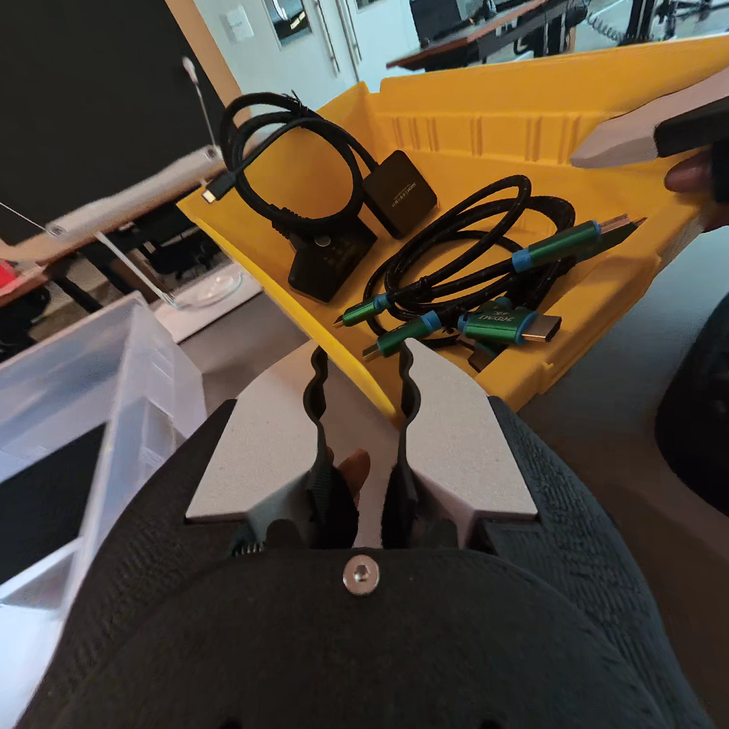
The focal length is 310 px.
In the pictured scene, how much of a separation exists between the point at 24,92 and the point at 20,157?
6.0 cm

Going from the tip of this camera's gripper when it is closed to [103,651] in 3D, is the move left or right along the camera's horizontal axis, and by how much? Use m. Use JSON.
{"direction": "left", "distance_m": 0.037}

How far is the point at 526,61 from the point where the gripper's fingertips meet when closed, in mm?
200

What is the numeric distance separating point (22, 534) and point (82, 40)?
1.501 ft

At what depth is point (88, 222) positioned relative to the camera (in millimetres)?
339

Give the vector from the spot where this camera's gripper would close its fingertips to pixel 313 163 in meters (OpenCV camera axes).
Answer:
(-0.048, -0.178, 0.143)

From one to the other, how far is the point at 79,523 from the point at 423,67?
2.765 meters

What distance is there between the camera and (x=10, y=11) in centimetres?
28.6

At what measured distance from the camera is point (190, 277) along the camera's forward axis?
2723 mm

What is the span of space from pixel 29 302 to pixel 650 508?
200.8 cm

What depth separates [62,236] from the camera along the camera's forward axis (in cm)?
33.4

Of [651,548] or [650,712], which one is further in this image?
[651,548]

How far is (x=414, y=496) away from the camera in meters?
0.071

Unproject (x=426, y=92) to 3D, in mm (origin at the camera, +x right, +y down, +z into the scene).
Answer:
(49, -217, 243)

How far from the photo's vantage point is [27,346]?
156.0 centimetres

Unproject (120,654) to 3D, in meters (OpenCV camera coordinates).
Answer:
(-0.033, 0.039, 0.042)

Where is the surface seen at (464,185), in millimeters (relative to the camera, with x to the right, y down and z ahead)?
(86, -154, 263)

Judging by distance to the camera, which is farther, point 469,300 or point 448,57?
point 448,57

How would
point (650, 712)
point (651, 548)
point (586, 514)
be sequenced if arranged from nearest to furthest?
1. point (650, 712)
2. point (586, 514)
3. point (651, 548)

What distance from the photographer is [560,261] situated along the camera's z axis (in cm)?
16.3

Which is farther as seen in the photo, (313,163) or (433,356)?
(313,163)

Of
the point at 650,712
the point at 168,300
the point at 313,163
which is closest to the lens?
the point at 650,712

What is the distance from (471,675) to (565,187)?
25.6 centimetres

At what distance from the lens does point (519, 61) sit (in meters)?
0.185

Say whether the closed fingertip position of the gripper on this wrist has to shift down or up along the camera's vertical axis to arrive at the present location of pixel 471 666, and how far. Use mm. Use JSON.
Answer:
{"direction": "down", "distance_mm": 50}

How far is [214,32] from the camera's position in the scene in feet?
10.573

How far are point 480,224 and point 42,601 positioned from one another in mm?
422
